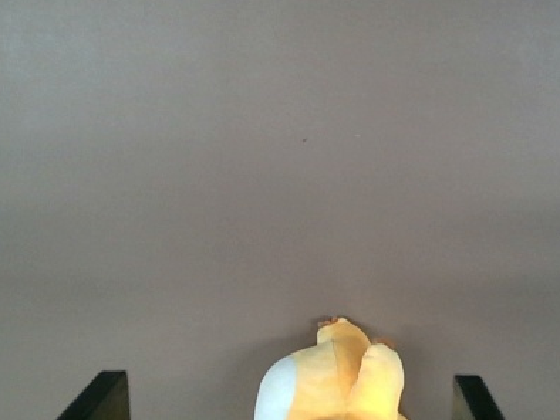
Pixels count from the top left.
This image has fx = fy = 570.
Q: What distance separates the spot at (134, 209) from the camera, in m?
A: about 0.552 m
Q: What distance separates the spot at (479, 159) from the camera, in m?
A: about 0.503 m
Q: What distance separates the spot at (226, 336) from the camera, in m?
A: about 0.561 m
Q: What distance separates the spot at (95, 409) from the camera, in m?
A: about 0.129 m
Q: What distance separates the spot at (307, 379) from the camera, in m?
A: about 0.467 m
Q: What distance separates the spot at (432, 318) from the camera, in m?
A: about 0.533 m
